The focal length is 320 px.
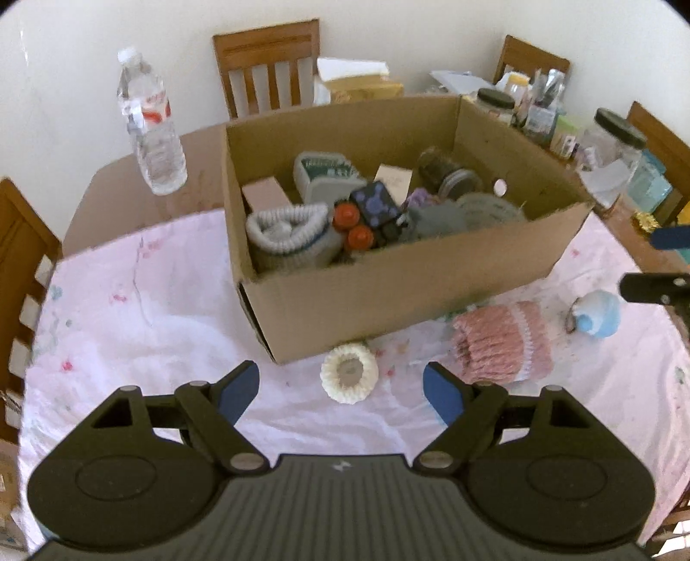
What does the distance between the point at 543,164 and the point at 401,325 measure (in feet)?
0.70

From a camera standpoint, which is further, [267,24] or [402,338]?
[267,24]

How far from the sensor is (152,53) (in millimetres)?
768

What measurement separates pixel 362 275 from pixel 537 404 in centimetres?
11.7

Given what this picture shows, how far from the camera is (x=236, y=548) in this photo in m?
0.04

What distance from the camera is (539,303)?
27.1 cm

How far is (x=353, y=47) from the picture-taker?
100.5cm

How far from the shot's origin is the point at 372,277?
0.593ft

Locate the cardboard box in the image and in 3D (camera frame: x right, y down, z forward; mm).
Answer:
(401,294), at (39, 2, 208)

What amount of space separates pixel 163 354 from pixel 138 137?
0.29 metres

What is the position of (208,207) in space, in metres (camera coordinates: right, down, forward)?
(-0.166, -0.103, 0.370)

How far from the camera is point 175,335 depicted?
0.25 m

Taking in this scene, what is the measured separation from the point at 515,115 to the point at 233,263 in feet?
2.11

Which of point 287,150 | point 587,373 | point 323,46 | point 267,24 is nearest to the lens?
point 587,373

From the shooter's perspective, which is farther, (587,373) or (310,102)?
(310,102)

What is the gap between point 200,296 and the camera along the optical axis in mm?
278

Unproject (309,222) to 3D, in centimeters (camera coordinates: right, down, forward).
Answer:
(-2.5, -5.3, 24.5)

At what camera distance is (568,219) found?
0.687 ft

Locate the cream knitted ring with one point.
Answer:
[349, 374]
